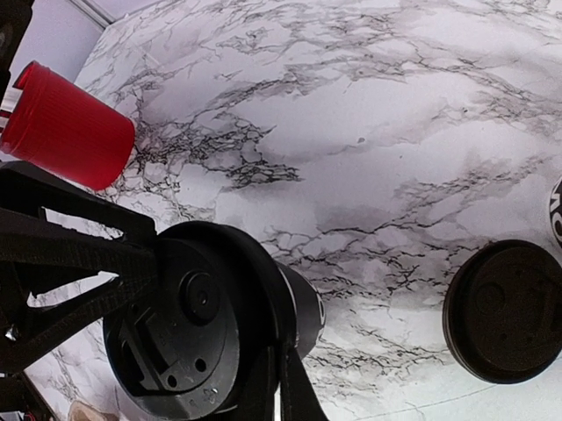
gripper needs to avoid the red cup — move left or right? right
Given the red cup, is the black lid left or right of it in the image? right
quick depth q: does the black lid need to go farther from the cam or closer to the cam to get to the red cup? farther
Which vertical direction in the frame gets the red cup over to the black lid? down
